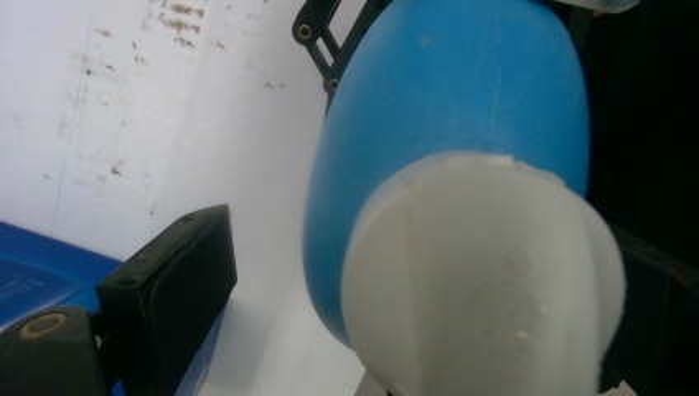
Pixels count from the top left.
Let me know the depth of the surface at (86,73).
About 27 centimeters

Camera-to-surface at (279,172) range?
About 29 centimeters

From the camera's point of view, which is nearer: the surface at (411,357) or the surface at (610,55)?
The surface at (411,357)

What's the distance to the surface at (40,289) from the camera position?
About 24 centimeters

